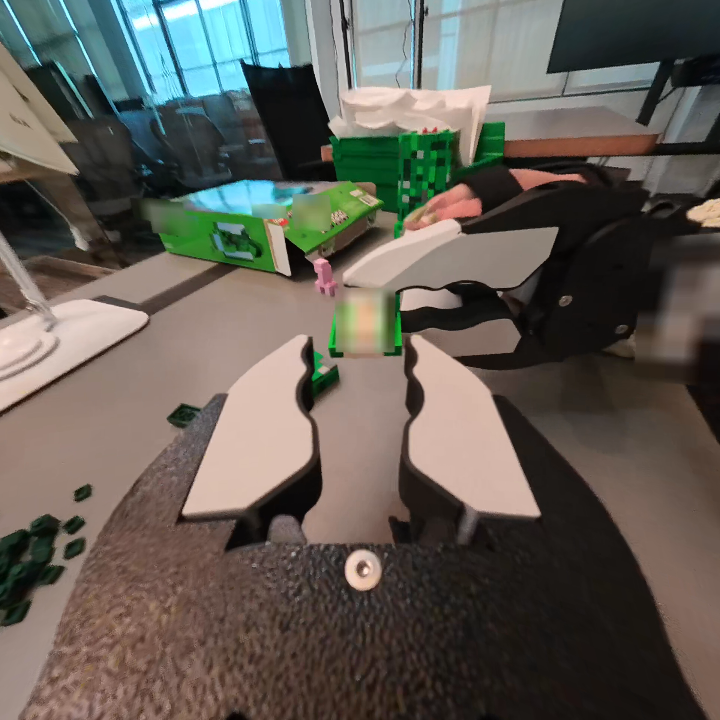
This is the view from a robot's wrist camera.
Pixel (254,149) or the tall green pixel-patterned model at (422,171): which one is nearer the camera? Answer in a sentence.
Looking at pixel (254,149) and the tall green pixel-patterned model at (422,171), the camera sits closer to the tall green pixel-patterned model at (422,171).
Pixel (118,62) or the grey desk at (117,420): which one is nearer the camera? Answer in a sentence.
Looking at pixel (118,62) and the grey desk at (117,420), the camera sits closer to the grey desk at (117,420).
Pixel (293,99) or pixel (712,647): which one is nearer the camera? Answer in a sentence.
Looking at pixel (293,99) and pixel (712,647), the camera sits closer to pixel (712,647).
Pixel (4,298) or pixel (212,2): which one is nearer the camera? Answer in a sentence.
Looking at pixel (4,298) and pixel (212,2), the camera sits closer to pixel (4,298).
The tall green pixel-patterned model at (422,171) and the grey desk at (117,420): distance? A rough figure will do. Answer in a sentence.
From the tall green pixel-patterned model at (422,171) to the grey desk at (117,420) it is 0.4 meters.
